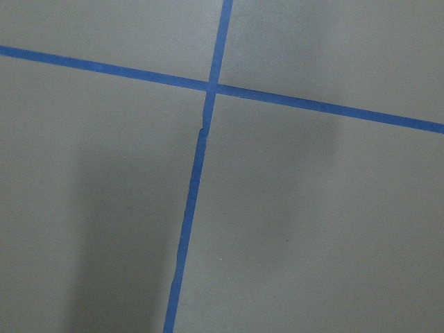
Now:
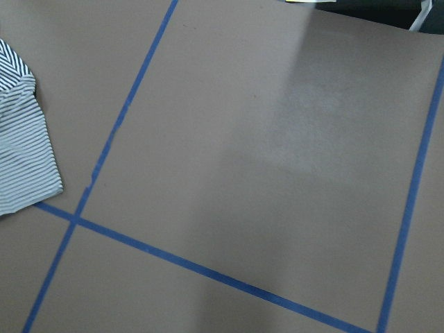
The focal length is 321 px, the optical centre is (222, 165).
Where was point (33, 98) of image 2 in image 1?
out of view
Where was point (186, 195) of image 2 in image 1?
out of view
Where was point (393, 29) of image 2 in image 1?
out of view
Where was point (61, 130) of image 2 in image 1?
out of view
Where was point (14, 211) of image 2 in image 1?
out of view
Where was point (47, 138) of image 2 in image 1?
out of view
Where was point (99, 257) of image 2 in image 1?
out of view
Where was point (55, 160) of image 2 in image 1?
out of view
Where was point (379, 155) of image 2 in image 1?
out of view
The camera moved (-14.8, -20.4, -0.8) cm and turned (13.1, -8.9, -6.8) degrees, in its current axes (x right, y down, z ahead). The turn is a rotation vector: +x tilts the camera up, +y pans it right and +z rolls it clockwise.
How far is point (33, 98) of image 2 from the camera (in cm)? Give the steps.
In image 1: out of view, so can't triangulate
Estimated depth ~ 48.1 cm
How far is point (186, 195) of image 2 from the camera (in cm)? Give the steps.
In image 1: out of view, so can't triangulate
Estimated depth ~ 42.5 cm
